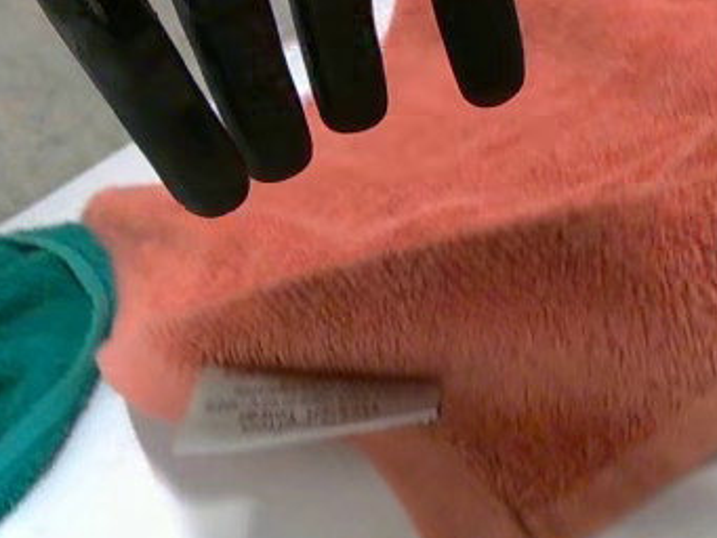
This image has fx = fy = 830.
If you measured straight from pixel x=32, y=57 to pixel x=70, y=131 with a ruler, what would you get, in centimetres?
~5.5 cm
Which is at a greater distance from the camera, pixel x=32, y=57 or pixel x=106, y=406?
pixel x=32, y=57
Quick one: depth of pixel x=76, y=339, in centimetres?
~31.4 cm
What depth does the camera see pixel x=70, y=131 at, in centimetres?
~63.2 cm
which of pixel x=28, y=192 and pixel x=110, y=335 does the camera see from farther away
pixel x=28, y=192
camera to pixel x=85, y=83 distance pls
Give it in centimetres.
~62.8 cm
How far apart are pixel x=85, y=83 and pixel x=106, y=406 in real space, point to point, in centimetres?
~41.2 cm
